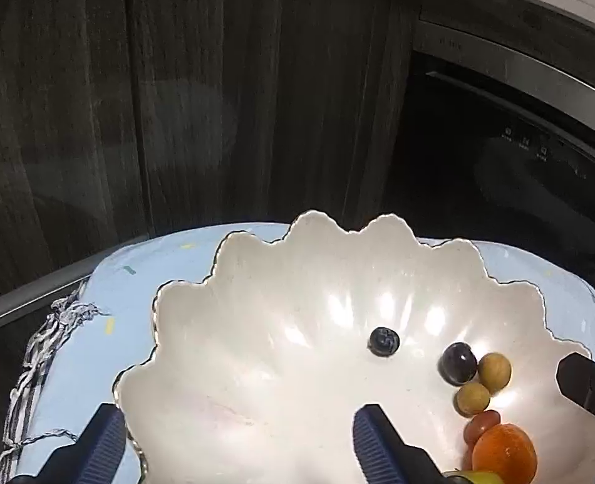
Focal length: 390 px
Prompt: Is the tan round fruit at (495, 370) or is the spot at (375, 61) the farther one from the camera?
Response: The spot at (375, 61).

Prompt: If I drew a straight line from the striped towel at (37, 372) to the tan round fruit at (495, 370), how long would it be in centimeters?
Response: 30.8 cm.

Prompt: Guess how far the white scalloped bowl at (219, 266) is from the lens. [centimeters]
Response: 22.8 cm.

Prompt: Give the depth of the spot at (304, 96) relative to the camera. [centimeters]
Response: 48.6 cm.

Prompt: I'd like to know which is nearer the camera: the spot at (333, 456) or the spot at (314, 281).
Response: The spot at (333, 456).

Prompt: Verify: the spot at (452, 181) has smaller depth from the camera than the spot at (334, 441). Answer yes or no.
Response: No.

